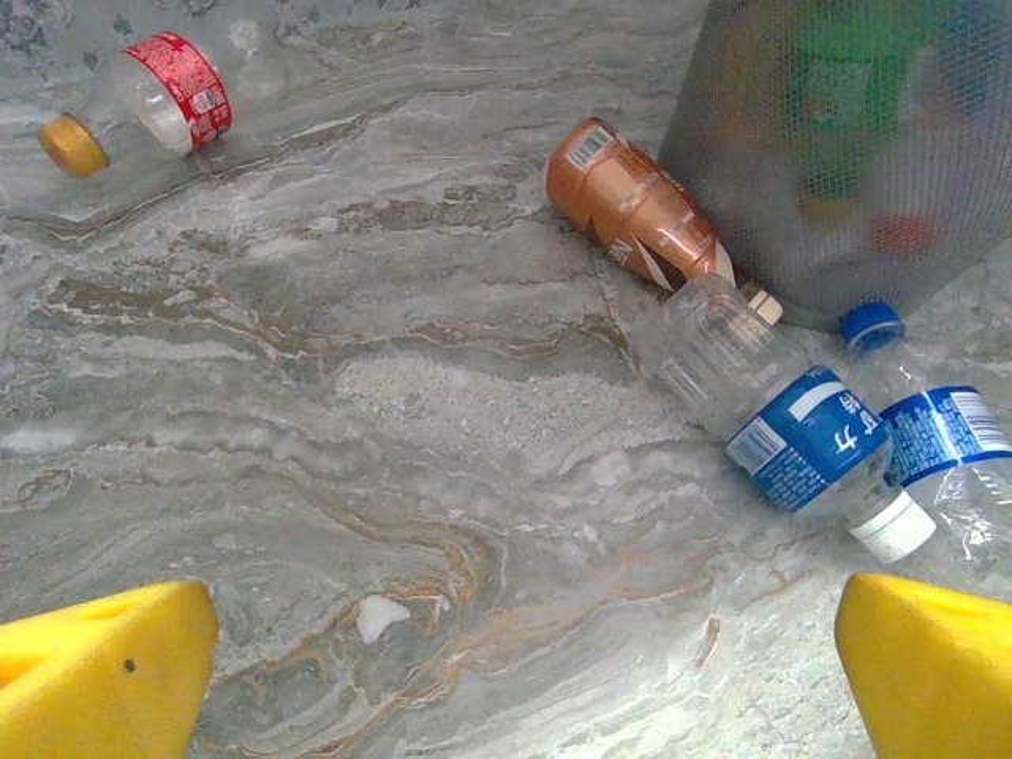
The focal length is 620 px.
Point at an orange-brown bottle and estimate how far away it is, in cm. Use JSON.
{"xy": [633, 198], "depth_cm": 35.5}
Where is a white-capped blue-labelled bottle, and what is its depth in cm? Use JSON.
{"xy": [775, 419], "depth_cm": 28.7}
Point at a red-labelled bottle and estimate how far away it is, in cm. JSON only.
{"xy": [151, 98], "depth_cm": 35.3}
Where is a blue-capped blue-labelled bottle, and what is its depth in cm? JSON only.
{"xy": [949, 443], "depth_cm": 29.8}
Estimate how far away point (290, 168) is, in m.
0.40
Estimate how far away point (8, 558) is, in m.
0.26
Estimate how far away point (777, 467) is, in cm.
29.0
